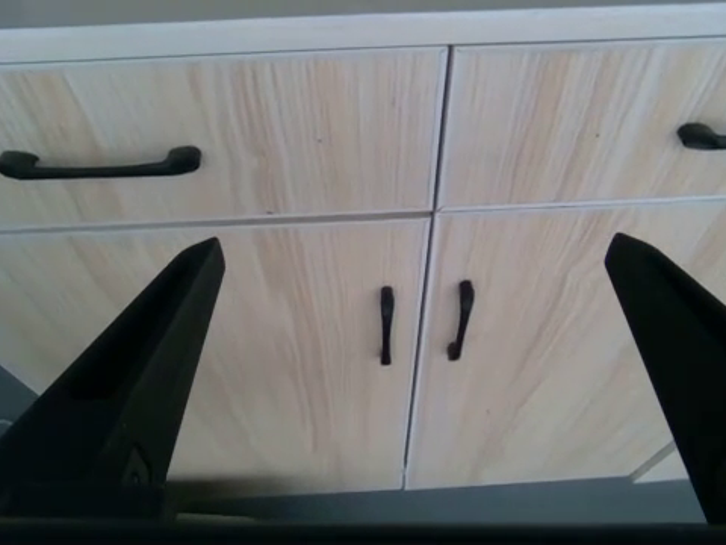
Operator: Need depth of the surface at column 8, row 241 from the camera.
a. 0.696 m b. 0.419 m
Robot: b. 0.419 m
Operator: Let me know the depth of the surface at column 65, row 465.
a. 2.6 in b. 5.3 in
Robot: a. 2.6 in
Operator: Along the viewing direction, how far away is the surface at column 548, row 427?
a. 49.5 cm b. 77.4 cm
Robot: b. 77.4 cm
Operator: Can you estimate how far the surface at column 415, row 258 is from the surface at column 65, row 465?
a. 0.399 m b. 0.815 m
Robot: a. 0.399 m
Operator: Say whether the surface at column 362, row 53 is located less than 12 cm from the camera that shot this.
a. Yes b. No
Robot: b. No
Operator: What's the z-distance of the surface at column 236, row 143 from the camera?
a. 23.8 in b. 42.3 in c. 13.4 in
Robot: c. 13.4 in
